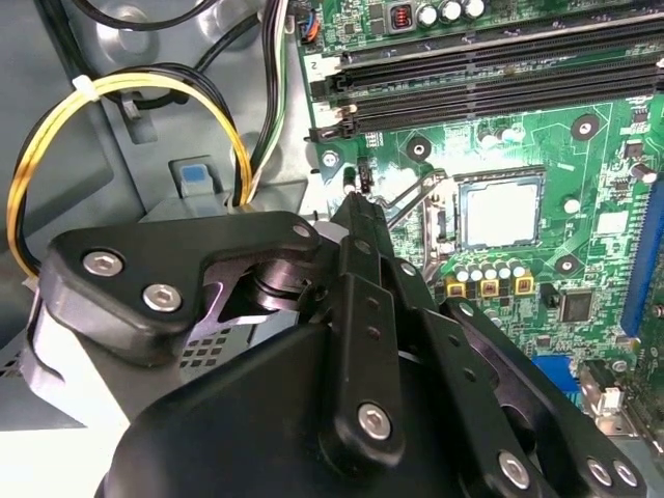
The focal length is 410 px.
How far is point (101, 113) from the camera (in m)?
0.213
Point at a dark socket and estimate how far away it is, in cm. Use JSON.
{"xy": [454, 230], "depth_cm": 21.7}
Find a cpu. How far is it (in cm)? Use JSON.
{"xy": [500, 213], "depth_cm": 20.6}
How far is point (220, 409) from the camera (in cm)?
6.2
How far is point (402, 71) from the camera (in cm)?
17.7
